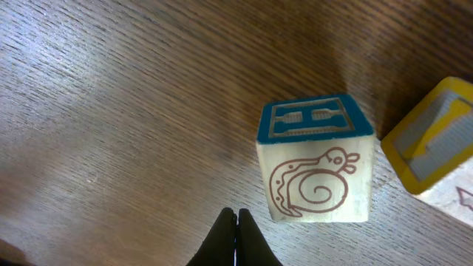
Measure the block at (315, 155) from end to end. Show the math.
Physical size: about 4.0 cm
Endpoints: (315, 97), (315, 221)
Size in pixels = 221 - 97 = 124 px
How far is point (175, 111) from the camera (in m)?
0.099
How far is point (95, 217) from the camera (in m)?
0.148
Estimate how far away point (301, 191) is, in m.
0.066
